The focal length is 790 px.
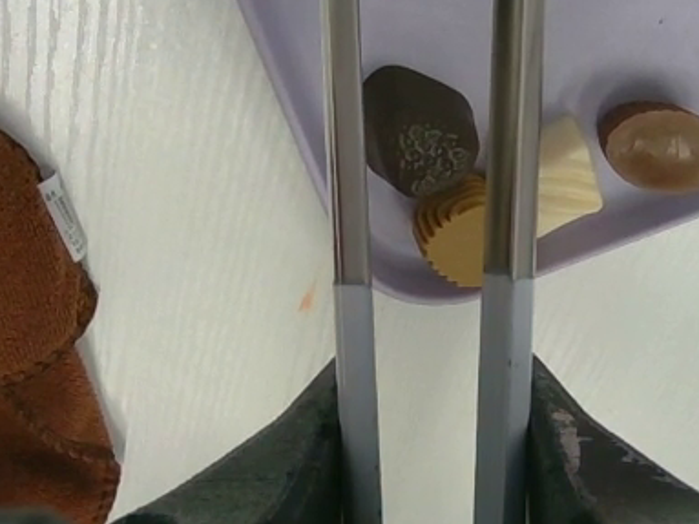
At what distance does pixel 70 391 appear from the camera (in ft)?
0.777

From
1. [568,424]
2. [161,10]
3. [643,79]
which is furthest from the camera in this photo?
[643,79]

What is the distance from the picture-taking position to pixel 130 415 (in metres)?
0.260

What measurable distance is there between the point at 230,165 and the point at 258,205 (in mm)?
14

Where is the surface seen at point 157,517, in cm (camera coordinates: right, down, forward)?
(-1.7, 2.4, 7.5)

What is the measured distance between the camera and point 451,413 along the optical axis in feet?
0.940

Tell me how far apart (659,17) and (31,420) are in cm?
21.0

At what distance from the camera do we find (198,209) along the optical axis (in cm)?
21.9

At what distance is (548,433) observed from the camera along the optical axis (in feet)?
0.317

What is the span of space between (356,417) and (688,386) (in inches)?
9.35

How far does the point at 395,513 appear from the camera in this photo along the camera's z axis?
318 millimetres

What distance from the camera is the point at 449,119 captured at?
198 mm

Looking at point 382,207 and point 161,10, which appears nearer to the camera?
point 161,10

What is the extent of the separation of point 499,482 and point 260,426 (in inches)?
7.13

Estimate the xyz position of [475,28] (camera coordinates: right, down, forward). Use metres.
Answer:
(0.032, -0.059, 0.197)

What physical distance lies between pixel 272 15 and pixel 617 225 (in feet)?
0.393

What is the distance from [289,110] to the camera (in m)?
0.189

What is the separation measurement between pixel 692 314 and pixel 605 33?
0.125 meters

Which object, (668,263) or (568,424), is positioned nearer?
(568,424)

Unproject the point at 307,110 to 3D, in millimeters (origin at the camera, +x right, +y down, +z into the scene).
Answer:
(-10, -38, 199)

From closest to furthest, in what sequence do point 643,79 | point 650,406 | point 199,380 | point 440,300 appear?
1. point 643,79
2. point 440,300
3. point 199,380
4. point 650,406

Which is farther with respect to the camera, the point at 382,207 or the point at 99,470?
the point at 99,470

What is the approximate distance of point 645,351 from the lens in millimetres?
286
